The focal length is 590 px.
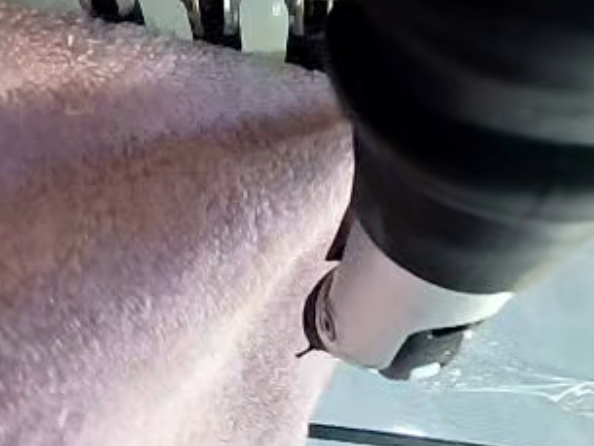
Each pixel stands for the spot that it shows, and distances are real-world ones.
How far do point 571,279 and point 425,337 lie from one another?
23.5 centimetres

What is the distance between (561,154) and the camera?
66 millimetres

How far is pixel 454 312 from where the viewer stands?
10.3cm

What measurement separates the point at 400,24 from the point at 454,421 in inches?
10.16

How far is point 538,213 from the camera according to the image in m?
0.072

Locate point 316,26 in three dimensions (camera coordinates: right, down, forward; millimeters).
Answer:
(4, -37, 109)

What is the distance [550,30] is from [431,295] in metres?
0.052

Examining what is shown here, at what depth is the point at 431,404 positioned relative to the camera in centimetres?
27.6

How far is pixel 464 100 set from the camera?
0.064 metres

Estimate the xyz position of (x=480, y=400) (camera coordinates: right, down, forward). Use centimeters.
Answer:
(8.9, 8.6, 29.0)

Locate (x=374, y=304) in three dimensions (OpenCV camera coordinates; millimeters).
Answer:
(14, 15, 110)

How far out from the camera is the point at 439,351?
0.118 metres

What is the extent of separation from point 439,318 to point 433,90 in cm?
5.2

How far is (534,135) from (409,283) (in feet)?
0.122

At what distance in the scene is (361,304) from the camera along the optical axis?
11.2 centimetres

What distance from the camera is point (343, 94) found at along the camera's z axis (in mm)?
74

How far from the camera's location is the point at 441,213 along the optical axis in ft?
0.252
